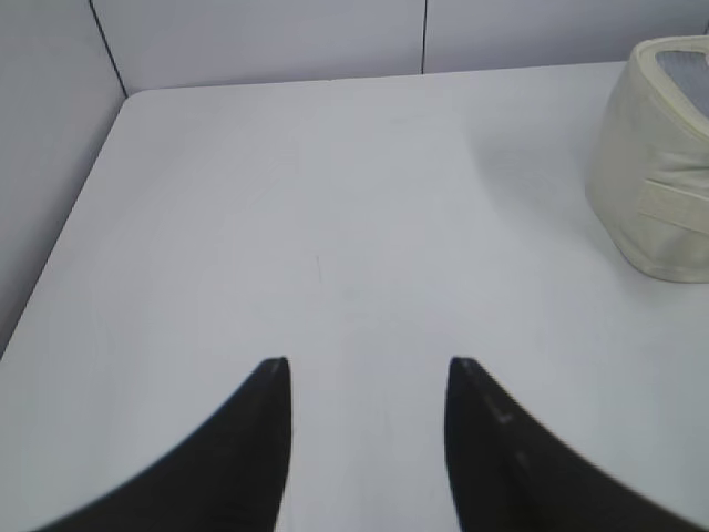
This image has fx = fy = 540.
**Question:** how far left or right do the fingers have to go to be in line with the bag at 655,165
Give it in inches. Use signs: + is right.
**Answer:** 8

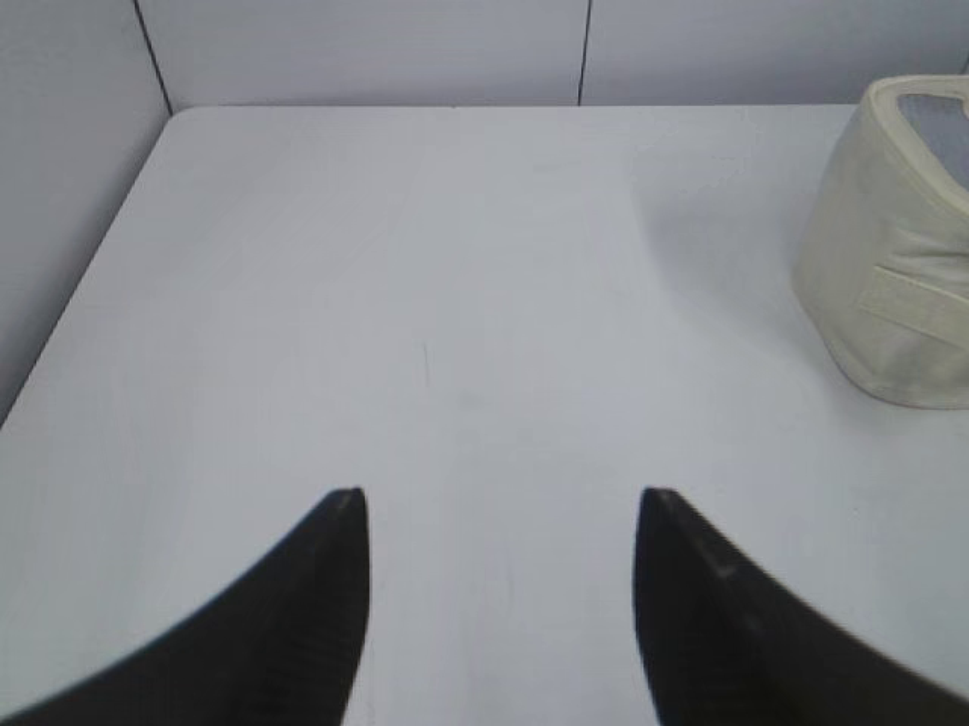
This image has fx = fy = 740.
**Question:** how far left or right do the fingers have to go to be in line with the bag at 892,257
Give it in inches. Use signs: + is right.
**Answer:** 8

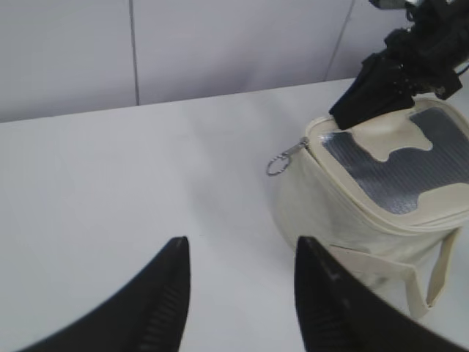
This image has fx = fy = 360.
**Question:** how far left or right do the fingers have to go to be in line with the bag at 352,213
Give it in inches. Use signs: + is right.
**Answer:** 4

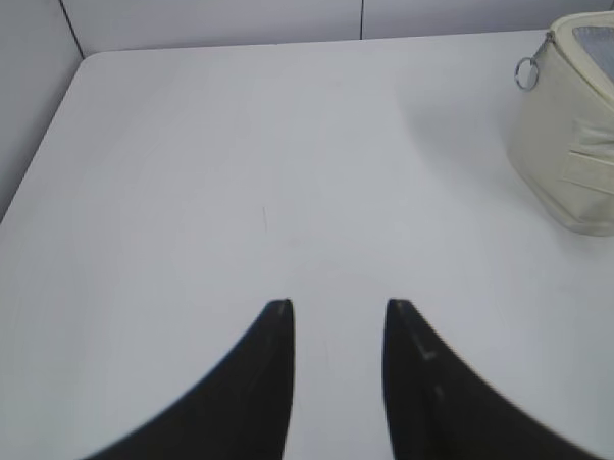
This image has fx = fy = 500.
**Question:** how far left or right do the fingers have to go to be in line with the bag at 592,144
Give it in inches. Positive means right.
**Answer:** 8

